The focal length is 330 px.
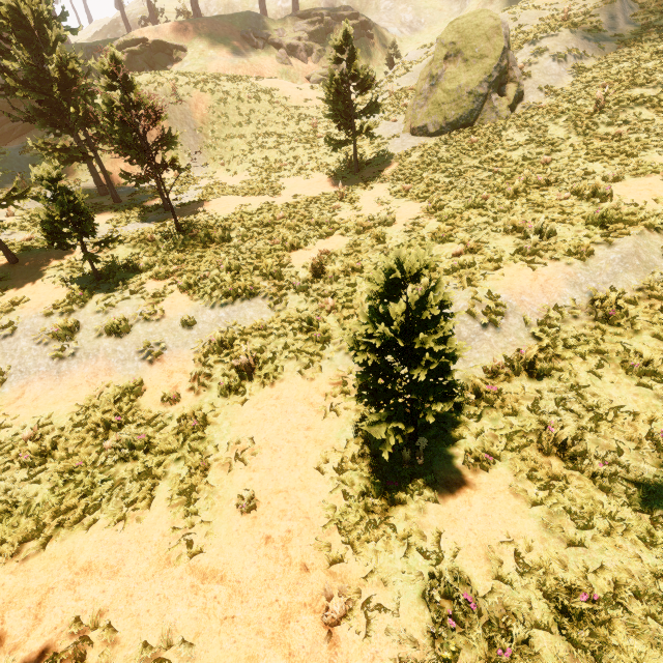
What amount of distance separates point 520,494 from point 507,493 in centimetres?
18

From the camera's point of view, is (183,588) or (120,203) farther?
(120,203)

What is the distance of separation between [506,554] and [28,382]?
37.3ft

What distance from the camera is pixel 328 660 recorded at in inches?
152

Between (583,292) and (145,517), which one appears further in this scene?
(583,292)

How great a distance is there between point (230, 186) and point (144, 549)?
18932 millimetres

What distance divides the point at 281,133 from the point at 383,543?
2571cm

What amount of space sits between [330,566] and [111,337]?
8462mm

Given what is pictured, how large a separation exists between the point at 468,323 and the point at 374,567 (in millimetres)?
4960

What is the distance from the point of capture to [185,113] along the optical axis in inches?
930

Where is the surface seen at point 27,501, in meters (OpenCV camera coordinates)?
(-5.79, 3.25, 6.31)

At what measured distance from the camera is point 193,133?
23781mm

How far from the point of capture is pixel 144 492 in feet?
19.9

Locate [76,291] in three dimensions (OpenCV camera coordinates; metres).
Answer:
(-7.99, -1.25, 10.37)

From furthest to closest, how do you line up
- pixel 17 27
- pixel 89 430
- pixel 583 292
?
pixel 17 27 > pixel 89 430 > pixel 583 292

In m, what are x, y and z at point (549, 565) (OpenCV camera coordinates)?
(2.72, 2.91, 4.13)

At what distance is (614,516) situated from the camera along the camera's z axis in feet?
14.4

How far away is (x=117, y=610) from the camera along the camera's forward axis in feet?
15.3

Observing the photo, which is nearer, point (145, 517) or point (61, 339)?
point (145, 517)

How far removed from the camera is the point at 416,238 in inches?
408

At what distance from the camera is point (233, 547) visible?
512 cm

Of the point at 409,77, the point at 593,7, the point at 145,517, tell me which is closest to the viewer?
the point at 145,517

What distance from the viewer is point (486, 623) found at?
3.80 metres
